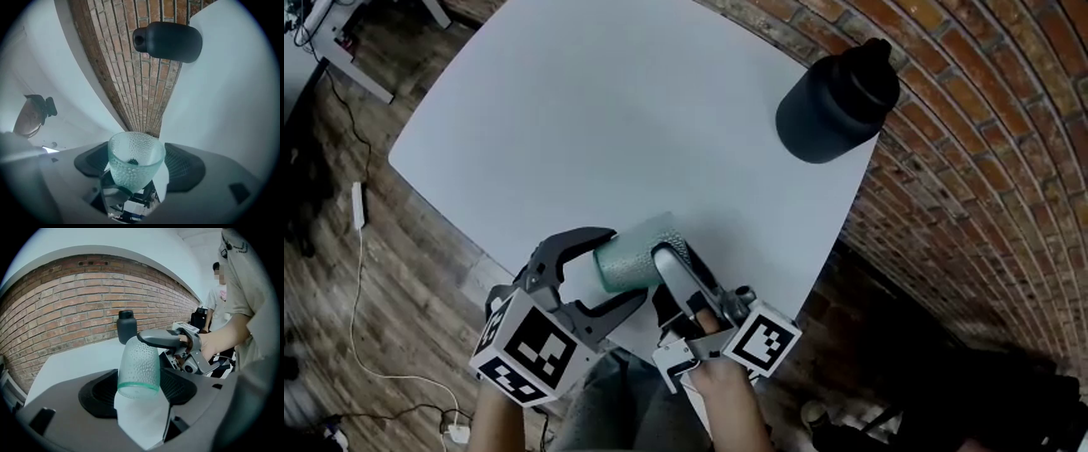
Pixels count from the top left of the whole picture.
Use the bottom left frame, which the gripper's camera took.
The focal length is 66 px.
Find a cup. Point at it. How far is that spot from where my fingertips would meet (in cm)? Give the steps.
Where the fingertips would meet: pixel (143, 368), depth ≈ 11.0 cm
Cup: pixel (139, 364), depth ≈ 8.1 cm
Forward = object depth − fingertip depth = 8.1 − 11.0 = -2.9 cm
Right of the fingertips ≈ -0.8 cm
Down from the fingertips ≈ -2.0 cm
Distance = √(forward² + right² + down²) = √((-2.9)² + (-0.8)² + (-2.0)²) = 3.6 cm
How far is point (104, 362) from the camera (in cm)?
28.8
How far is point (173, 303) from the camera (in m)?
0.847
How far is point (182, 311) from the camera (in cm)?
106.1
